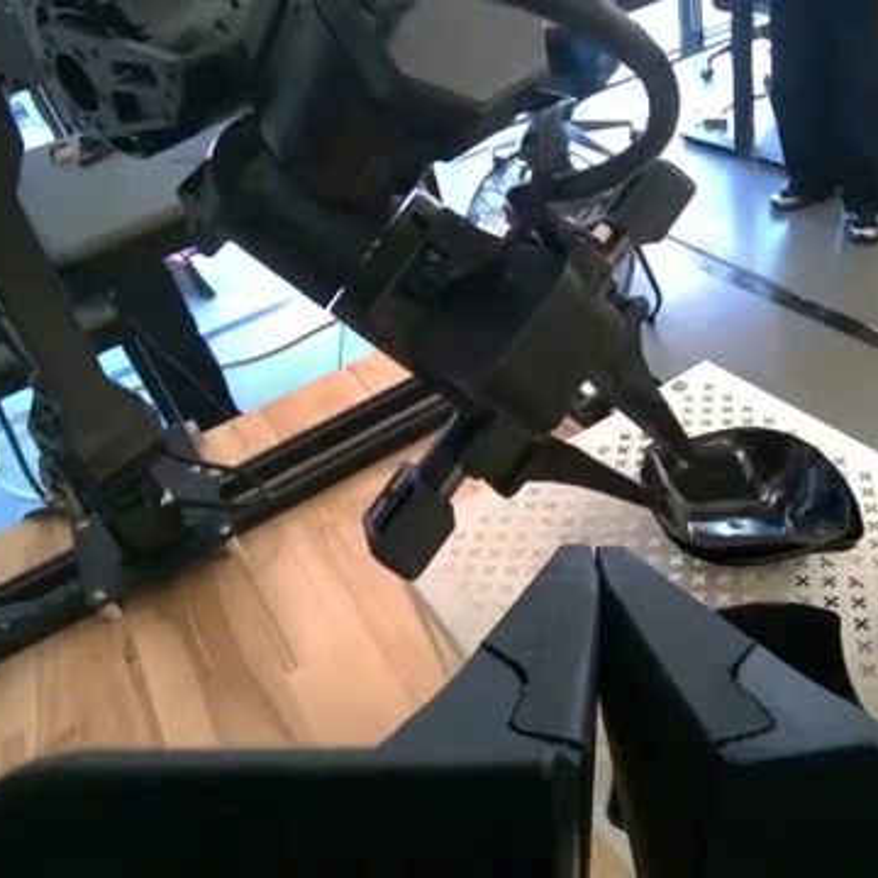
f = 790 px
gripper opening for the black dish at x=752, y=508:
8.6 centimeters
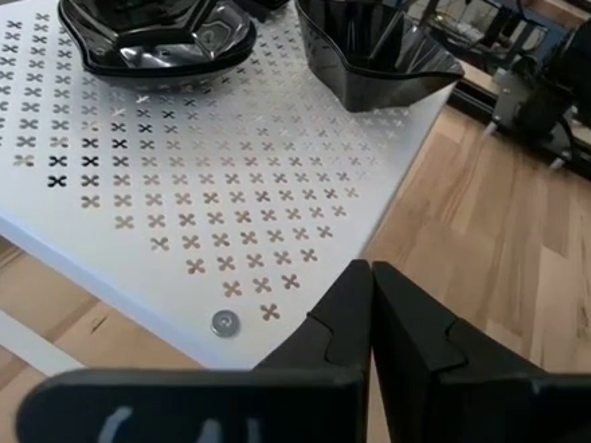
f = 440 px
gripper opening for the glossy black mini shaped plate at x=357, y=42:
9.7 centimeters
